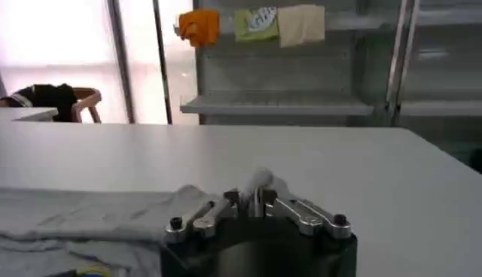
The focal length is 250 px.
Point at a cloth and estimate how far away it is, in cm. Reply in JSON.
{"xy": [300, 18], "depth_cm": 103.5}
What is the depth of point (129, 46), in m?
1.83
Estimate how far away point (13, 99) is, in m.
1.64
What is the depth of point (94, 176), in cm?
41.3
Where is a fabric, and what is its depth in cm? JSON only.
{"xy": [198, 21], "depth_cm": 109.2}
